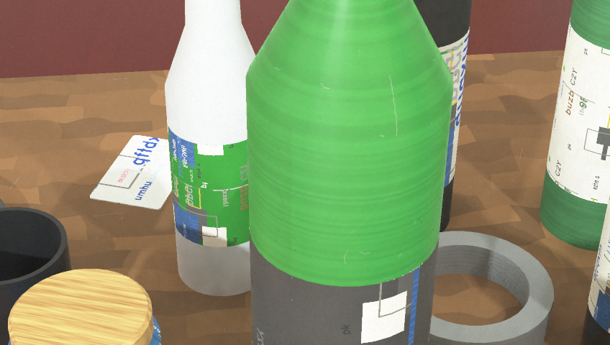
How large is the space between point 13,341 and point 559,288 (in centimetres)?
35.9

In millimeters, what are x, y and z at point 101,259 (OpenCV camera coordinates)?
(-135, 57, 737)

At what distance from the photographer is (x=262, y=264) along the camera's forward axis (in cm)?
49.9

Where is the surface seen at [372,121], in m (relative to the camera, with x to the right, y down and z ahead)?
(0.026, -0.020, 0.435)

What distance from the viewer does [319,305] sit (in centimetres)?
48.8

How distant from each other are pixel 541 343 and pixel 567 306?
4.3cm

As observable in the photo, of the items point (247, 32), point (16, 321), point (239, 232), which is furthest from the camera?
point (247, 32)

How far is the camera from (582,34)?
678 millimetres

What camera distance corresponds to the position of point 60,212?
0.78 meters

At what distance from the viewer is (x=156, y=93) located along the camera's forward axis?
0.91 meters

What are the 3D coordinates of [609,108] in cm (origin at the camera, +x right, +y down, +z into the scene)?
(18.8, -4.0, 68.6)

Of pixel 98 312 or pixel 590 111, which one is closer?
pixel 98 312

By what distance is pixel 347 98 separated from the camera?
1.421 ft

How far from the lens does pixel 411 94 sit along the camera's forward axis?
1.444 ft

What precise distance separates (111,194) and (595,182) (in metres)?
0.34

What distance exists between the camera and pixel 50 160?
0.83 m

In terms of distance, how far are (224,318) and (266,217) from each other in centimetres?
22.5

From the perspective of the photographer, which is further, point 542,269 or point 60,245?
point 542,269

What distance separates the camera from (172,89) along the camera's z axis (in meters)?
0.64

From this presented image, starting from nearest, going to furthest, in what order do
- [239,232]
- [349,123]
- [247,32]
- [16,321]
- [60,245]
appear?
[349,123] → [16,321] → [60,245] → [239,232] → [247,32]

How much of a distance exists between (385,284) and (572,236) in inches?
11.93

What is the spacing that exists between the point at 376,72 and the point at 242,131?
21.9 cm

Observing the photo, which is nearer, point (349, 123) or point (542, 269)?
point (349, 123)
